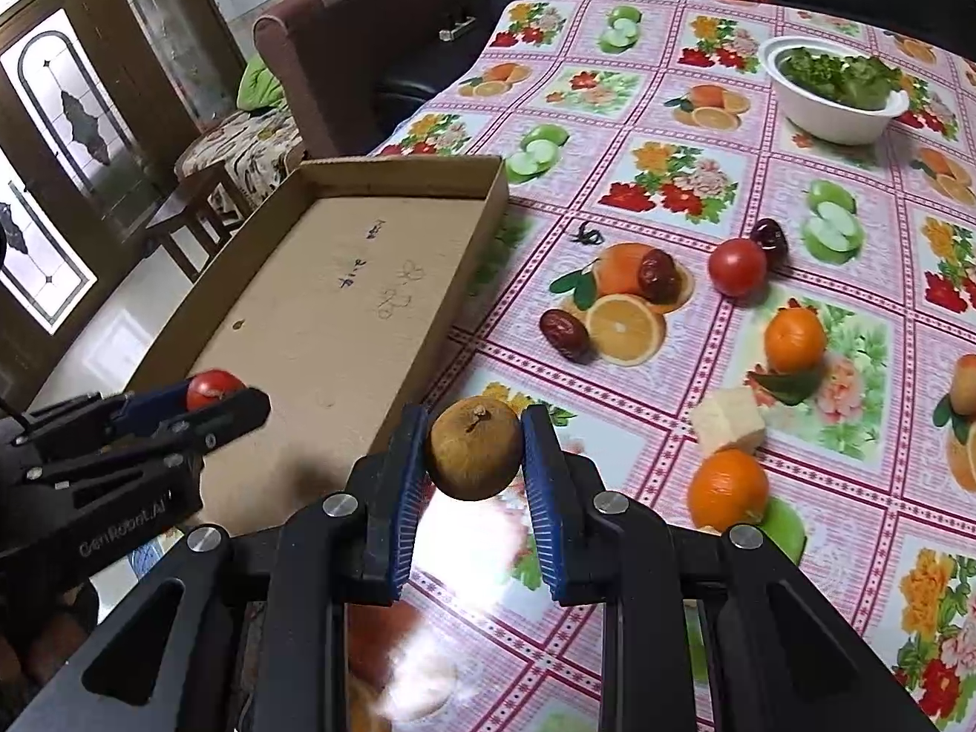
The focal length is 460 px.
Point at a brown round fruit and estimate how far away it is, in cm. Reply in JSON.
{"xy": [474, 447], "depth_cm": 10.3}
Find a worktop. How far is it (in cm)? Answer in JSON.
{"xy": [681, 137], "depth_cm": 33.3}
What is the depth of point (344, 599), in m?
0.06
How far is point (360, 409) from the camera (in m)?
0.24
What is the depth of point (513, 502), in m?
0.19
